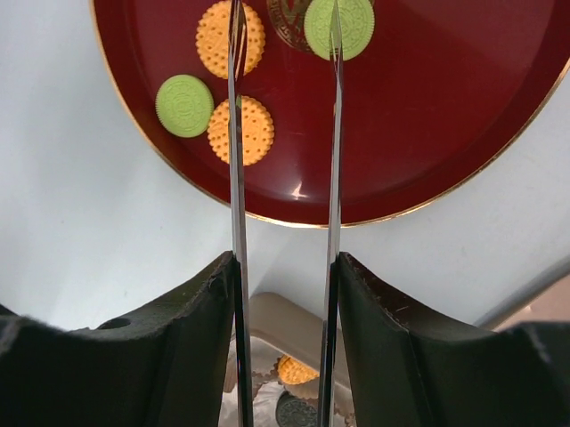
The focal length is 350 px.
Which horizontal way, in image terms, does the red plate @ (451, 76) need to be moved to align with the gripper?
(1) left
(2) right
(1)
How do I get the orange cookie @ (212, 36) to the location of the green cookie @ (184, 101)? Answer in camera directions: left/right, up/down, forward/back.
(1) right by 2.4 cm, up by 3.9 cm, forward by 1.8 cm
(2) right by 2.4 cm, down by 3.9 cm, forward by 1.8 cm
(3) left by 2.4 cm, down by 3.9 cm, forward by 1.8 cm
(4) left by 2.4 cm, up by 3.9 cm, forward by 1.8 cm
(3)
